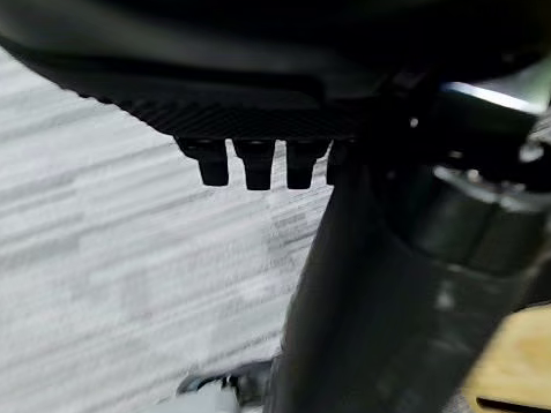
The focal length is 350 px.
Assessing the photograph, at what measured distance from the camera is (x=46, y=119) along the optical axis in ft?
2.433

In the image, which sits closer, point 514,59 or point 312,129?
point 514,59

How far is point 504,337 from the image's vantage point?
38.6 centimetres

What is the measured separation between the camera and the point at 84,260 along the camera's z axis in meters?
0.615

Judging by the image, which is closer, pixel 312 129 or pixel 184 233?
pixel 312 129

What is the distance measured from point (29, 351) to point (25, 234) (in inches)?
8.10

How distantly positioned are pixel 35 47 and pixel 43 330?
65.9 centimetres

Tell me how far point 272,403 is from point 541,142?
0.074 meters

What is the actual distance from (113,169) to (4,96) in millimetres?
312

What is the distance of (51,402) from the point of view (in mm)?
522

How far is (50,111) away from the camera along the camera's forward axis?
2.459 ft

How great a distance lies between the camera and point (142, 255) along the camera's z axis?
2.040 ft

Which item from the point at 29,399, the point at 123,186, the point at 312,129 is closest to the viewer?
the point at 312,129

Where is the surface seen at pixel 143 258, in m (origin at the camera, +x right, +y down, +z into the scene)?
(-0.234, 0.096, 0.620)

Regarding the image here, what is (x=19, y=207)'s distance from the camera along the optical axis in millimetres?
654

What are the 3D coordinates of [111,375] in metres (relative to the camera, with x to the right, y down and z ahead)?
(-0.261, 0.271, 0.540)

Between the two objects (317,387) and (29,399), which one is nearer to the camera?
(317,387)

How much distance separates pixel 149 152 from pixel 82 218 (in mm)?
178

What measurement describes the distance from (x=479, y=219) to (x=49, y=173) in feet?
2.603

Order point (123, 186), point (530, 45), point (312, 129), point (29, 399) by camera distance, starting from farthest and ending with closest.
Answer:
point (123, 186) > point (29, 399) > point (312, 129) > point (530, 45)

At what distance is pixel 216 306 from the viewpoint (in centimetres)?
59.0

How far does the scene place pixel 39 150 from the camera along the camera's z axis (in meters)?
0.708

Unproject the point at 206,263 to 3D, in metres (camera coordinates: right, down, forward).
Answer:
(-0.123, 0.104, 0.620)
